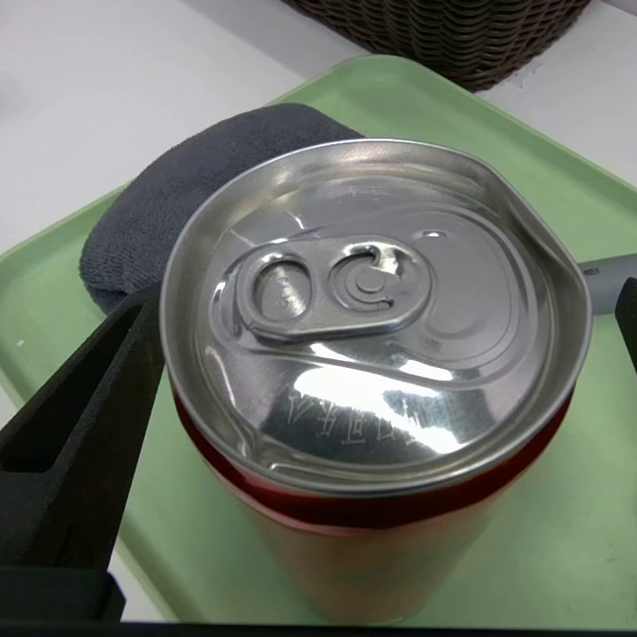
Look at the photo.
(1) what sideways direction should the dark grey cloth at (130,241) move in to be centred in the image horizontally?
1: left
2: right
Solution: 2
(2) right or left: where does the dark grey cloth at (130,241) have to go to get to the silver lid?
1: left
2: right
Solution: 2
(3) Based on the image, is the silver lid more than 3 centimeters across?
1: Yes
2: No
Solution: 1
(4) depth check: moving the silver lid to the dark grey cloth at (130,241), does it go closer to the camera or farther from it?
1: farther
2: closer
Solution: 1
